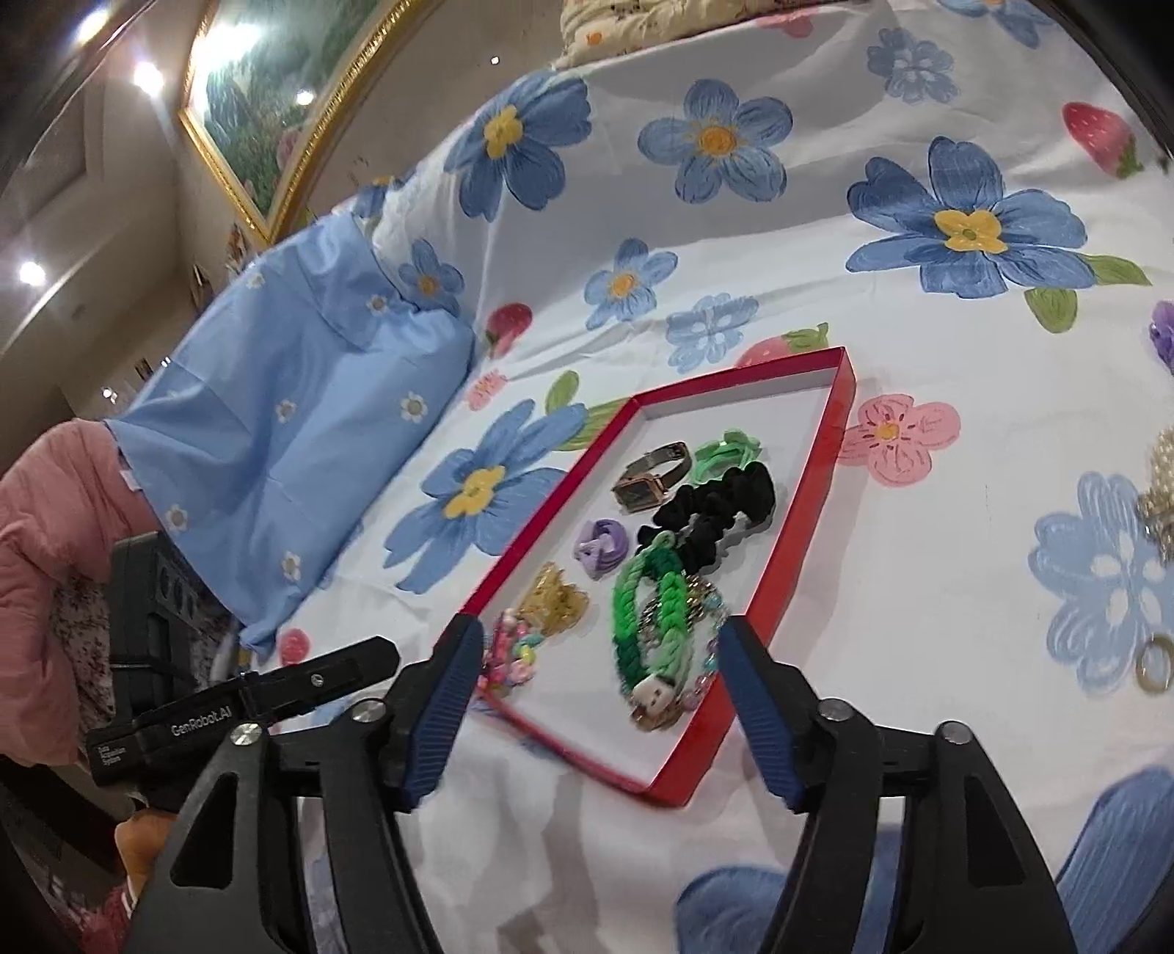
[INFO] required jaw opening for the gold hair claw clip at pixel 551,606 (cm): 3.7
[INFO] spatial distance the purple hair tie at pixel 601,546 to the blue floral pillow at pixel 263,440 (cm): 72.6
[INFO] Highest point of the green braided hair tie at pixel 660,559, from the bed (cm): 2.7
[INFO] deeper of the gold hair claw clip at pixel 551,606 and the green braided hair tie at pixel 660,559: gold hair claw clip
